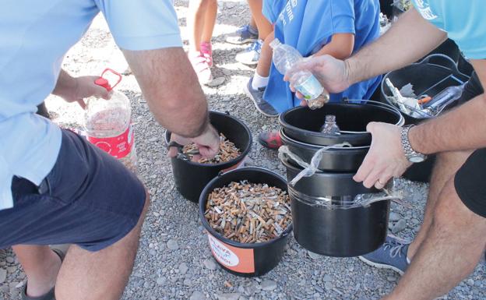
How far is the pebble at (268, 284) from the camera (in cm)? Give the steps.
Opposite edges: (259, 284), (276, 284)
True size across the line of sight ≈ 8.6 cm
Size in pixels = 276 − 259 = 17 px
Focal length ≈ 440 px
Distance from the camera = focal length × true size ÷ size in pixels = 440 × 8.6 ÷ 17 = 222.6 cm
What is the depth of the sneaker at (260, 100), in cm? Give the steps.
Opposite edges: (249, 77), (276, 117)
True size across the line of sight ≈ 38.5 cm
Size in pixels = √((276 − 249)² + (117 − 77)²) = 48 px
Distance from the camera = focal length × true size ÷ size in pixels = 440 × 38.5 ÷ 48 = 352.9 cm
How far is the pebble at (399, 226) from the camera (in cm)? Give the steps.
Opposite edges: (391, 231), (406, 222)
True size across the line of sight ≈ 10.2 cm
Size in pixels = √((406 − 391)² + (231 − 222)²) = 17 px
Distance from the camera = focal length × true size ÷ size in pixels = 440 × 10.2 ÷ 17 = 264.0 cm
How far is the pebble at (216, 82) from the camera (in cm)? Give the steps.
Opposite edges: (205, 85), (225, 79)
True size across the line of sight ≈ 19.2 cm
Size in pixels = √((225 − 205)² + (85 − 79)²) = 21 px
Distance from the camera = focal length × true size ÷ size in pixels = 440 × 19.2 ÷ 21 = 402.3 cm
